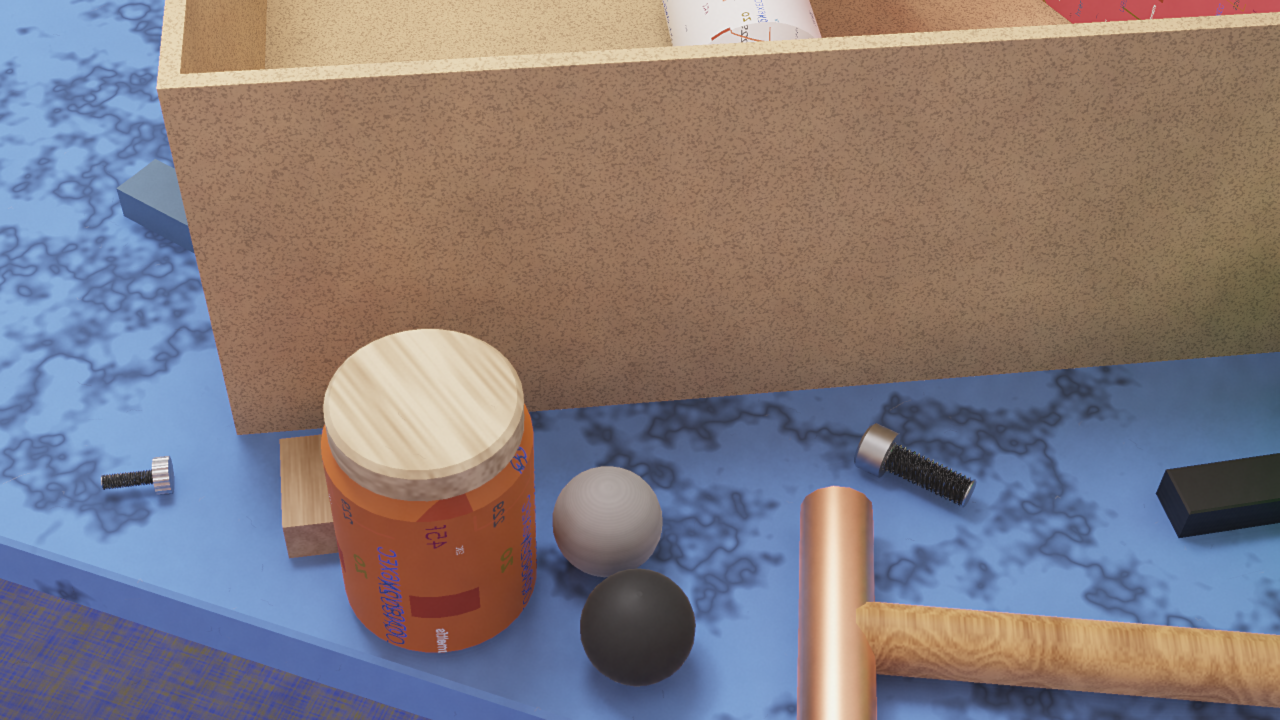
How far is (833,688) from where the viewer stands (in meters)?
0.551

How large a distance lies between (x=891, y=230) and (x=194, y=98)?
0.251 meters

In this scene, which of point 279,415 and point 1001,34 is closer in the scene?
point 1001,34

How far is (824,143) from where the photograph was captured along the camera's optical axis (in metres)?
0.578

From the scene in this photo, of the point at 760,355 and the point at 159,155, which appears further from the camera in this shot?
the point at 159,155

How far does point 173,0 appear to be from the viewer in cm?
55.6

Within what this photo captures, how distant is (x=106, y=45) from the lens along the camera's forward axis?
2.665 feet

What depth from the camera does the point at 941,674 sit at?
22.51 inches

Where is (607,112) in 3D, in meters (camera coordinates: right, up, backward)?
(-0.011, 0.082, -0.555)

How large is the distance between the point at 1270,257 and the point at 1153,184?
73 mm

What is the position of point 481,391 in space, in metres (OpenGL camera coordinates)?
(-0.051, -0.010, -0.535)

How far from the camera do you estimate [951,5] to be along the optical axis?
2.789 ft

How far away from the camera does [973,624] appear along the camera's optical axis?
571mm

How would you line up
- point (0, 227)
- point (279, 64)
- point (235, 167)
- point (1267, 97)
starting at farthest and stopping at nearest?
1. point (279, 64)
2. point (0, 227)
3. point (1267, 97)
4. point (235, 167)

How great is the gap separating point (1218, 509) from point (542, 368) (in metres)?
0.259

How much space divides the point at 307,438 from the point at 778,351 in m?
0.184

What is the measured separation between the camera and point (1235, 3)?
29.35 inches
